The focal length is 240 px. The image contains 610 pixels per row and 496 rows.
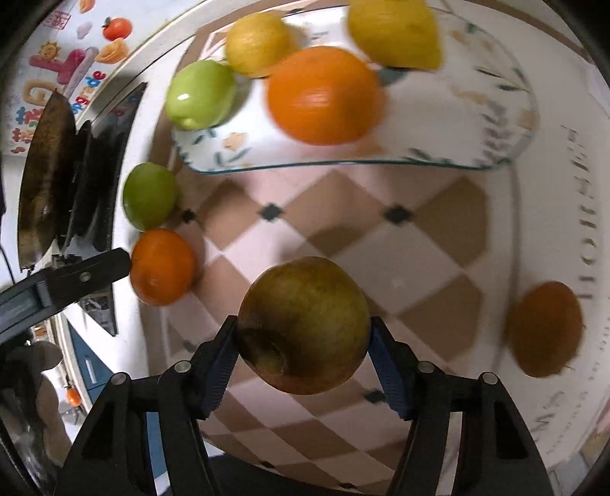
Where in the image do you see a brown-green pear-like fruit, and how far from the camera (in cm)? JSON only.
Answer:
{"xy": [305, 324], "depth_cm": 8.3}

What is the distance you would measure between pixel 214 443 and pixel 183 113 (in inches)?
12.83

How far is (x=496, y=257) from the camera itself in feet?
0.359

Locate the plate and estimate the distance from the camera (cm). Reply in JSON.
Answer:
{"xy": [476, 126], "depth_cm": 9.9}

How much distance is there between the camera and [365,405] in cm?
14.0

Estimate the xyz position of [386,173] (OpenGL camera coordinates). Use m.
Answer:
(0.051, 0.053, -0.132)

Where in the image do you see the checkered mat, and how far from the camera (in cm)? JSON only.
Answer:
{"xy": [400, 244], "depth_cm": 13.2}

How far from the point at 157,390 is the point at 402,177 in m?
0.162

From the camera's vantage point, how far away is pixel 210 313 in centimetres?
18.2

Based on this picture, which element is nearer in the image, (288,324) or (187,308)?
(288,324)

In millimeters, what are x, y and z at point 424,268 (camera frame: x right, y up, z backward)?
(72, -5, -127)

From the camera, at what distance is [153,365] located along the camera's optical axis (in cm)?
22.3

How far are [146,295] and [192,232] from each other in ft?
0.220

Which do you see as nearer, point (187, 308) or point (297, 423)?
point (297, 423)

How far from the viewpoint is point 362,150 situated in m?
0.118

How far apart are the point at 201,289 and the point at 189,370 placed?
125 mm

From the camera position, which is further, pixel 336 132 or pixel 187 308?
pixel 187 308

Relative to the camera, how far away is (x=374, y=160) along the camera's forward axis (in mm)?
108

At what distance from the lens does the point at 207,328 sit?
0.606 ft

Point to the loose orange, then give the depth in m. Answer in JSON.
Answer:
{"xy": [162, 266], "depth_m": 0.148}

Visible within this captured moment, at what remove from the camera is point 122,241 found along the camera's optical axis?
0.238 meters

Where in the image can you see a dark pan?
(45, 176)
